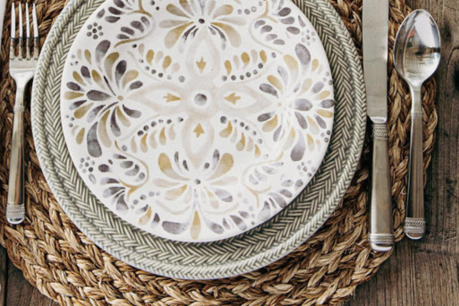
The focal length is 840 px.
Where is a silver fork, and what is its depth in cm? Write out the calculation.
Position in the image: (21, 79)
Opposite edges: (14, 223), (26, 3)
Size in the image = √((26 - 14)² + (223 - 3)²) = 220 px
Actual size ≈ 18.6 cm
Distance = focal length × actual size / size in the image = 840 × 18.6 / 220 = 71.0 cm
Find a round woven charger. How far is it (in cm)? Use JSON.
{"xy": [253, 290], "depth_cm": 70.0}
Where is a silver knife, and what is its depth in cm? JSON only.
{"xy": [377, 105], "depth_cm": 70.0}
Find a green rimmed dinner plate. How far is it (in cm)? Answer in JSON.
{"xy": [259, 236], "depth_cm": 67.0}
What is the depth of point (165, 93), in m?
0.70
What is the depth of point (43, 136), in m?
0.68
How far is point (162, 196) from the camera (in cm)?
68.0
